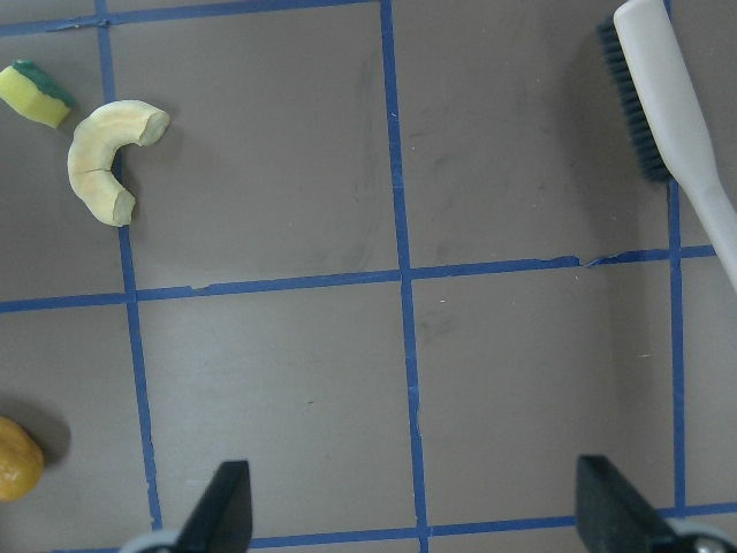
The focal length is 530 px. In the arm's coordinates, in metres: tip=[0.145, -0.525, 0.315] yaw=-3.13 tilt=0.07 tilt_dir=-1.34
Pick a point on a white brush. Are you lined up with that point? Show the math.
White brush: at (679, 128)
Where the gripper would land: (391, 332)
Offset right in the picture ≈ 0.224 m
Offset up in the picture ≈ 0.162 m
Picture right, in the arm's axes = (cos(yaw), sin(yaw)) = (cos(-3.13), sin(-3.13)) = (-1.000, -0.012)
Picture up, in the arm's axes = (-sin(yaw), cos(yaw)) = (0.012, -1.000)
Move = offset right × picture right + offset up × picture up = 0.224 × (-1.000, -0.012) + 0.162 × (0.012, -1.000) = (-0.222, -0.165) m
Goal = tip + move = (0.145, -0.525) + (-0.222, -0.165) = (-0.077, -0.690) m
Length of the move = √((-0.222)² + (-0.165)²) = 0.277 m
Lined up (within 0.02 m)? 0.277 ≥ 0.02, so no
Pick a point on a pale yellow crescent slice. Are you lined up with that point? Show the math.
Pale yellow crescent slice: at (107, 161)
Where the gripper would land: (391, 332)
Offset right in the picture ≈ -0.237 m
Offset up in the picture ≈ 0.153 m
Picture right, in the arm's axes = (cos(yaw), sin(yaw)) = (cos(-3.13), sin(-3.13)) = (-1.000, -0.012)
Picture up, in the arm's axes = (-sin(yaw), cos(yaw)) = (0.012, -1.000)
Move = offset right × picture right + offset up × picture up = -0.237 × (-1.000, -0.012) + 0.153 × (0.012, -1.000) = (0.239, -0.150) m
Goal = tip + move = (0.145, -0.525) + (0.239, -0.150) = (0.384, -0.675) m
Length of the move = √(0.239² + (-0.150)²) = 0.282 m
Lined up (within 0.02 m)? 0.282 ≥ 0.02, so no
